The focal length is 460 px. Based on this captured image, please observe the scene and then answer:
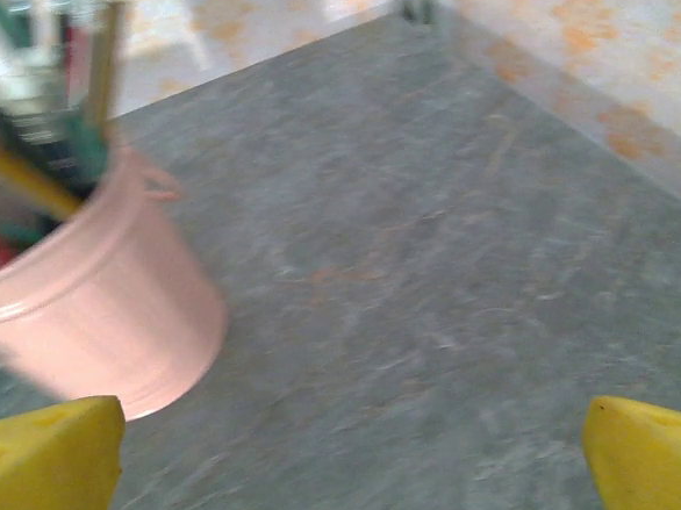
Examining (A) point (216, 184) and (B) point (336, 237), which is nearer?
(B) point (336, 237)

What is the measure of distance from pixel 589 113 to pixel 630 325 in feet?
0.734

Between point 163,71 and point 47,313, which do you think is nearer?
point 47,313

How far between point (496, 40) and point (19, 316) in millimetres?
440

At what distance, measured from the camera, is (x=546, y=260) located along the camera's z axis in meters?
0.246

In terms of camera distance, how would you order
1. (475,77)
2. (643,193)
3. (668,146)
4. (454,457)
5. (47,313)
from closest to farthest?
(47,313)
(454,457)
(643,193)
(668,146)
(475,77)

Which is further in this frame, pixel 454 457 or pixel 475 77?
pixel 475 77

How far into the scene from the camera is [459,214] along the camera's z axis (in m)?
0.277

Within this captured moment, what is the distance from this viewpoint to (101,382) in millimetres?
195

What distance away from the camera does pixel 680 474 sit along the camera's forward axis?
6.8 cm

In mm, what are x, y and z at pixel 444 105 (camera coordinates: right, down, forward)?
(81, -116, 347)

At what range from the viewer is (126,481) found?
0.677 ft

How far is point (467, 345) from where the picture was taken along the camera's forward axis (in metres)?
0.223

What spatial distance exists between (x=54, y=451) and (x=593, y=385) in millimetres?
206

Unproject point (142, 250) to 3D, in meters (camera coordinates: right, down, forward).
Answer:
(-0.078, -0.002, 0.181)

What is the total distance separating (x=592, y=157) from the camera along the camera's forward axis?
28.9 centimetres

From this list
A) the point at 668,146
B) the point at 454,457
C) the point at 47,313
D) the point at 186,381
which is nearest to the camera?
the point at 47,313

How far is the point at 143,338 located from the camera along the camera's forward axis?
0.636 feet

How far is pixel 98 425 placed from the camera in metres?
0.088

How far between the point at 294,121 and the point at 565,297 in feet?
0.787

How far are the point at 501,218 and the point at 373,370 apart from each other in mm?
121

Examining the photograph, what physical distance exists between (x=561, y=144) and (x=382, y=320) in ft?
0.586

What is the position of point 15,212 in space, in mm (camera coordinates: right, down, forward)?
(-100, -13, 142)
